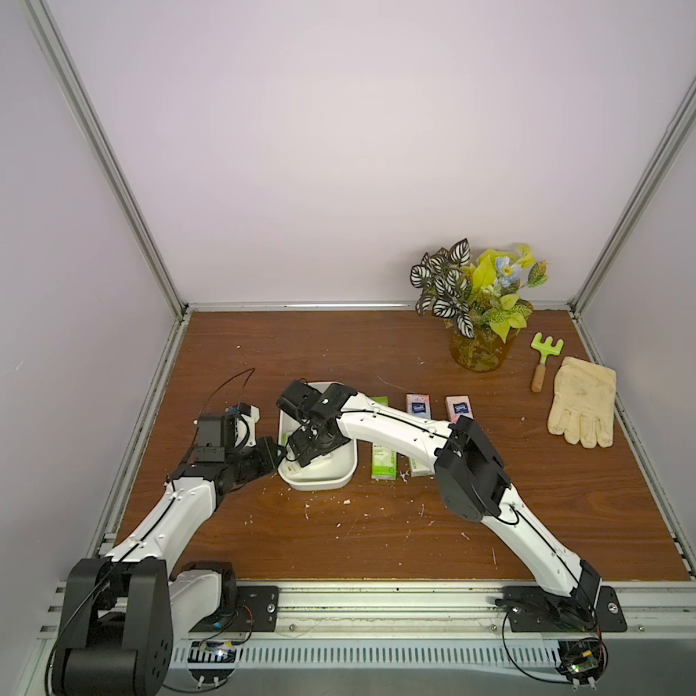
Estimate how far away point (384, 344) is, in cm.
114.8
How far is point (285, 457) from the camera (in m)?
0.864
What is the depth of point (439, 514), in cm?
86.2
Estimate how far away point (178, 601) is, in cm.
53.3
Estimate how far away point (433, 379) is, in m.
1.074
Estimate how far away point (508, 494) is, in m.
0.617
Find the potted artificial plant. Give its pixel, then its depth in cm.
(482, 304), 93.0 cm
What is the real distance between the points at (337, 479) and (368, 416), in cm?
25.8
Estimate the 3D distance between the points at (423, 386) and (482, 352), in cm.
18.2
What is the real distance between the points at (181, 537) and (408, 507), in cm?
48.4
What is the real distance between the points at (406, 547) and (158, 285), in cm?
91.9
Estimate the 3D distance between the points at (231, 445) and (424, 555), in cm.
42.5
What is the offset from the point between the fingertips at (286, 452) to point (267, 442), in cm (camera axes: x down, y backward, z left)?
-4.3, 9.5, 1.9
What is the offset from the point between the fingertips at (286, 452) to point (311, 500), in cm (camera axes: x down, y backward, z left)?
9.8, 0.6, -5.4
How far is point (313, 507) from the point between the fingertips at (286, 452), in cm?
12.5
